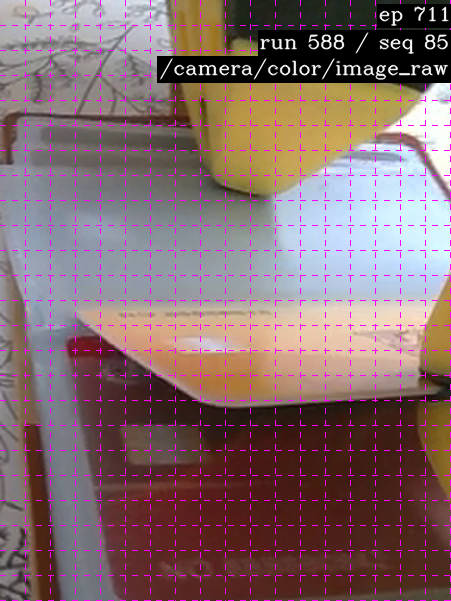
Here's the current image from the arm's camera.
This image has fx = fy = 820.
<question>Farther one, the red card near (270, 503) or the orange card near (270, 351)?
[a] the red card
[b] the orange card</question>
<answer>b</answer>
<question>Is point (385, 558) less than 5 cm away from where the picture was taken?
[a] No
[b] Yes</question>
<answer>a</answer>
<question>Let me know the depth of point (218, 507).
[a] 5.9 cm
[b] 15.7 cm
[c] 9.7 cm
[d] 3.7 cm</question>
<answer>c</answer>
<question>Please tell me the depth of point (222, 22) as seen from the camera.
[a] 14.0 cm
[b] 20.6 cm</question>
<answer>a</answer>
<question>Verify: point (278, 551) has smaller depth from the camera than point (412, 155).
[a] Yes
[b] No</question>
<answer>a</answer>
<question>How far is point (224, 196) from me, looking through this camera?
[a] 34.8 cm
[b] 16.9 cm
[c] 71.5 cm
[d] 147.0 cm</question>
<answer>b</answer>
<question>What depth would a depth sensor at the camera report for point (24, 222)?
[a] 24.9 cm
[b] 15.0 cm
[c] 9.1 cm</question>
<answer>b</answer>
